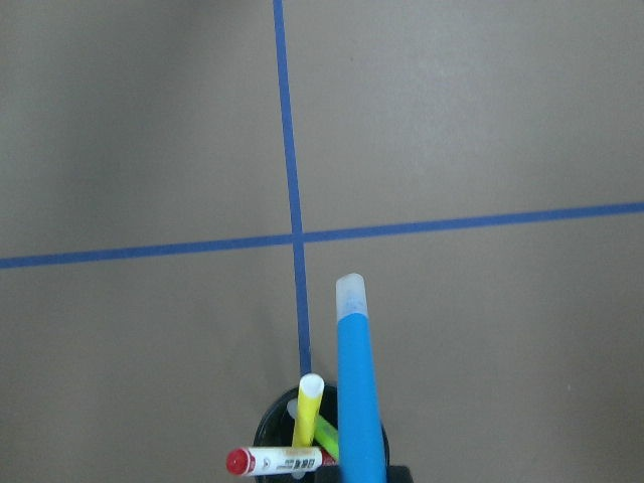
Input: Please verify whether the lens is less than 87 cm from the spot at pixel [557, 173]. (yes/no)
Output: yes
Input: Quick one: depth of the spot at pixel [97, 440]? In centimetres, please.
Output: As far as I can tell, the spot at pixel [97, 440] is 39.8 cm from the camera.
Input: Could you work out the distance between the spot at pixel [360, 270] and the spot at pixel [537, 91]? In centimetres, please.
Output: A string stretched from the spot at pixel [360, 270] to the spot at pixel [537, 91] would measure 26.3 cm.
